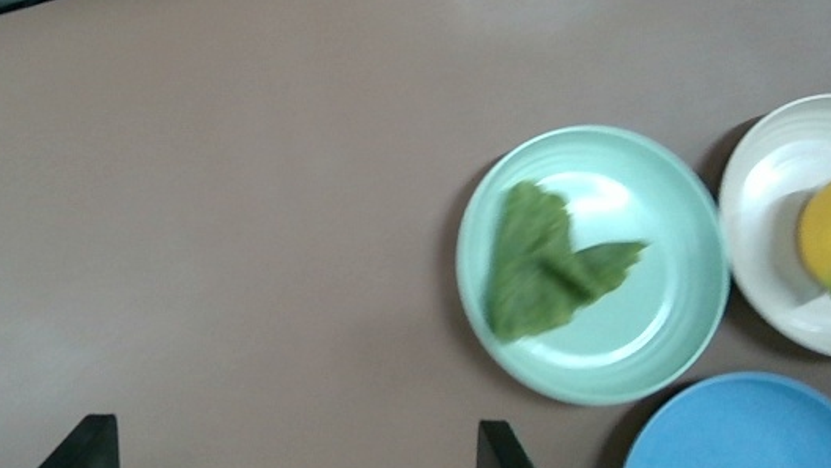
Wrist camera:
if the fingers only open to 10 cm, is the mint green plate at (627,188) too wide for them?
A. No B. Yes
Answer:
B
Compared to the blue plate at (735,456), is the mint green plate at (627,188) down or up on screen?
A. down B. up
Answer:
B
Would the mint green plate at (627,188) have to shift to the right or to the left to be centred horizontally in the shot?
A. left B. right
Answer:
A
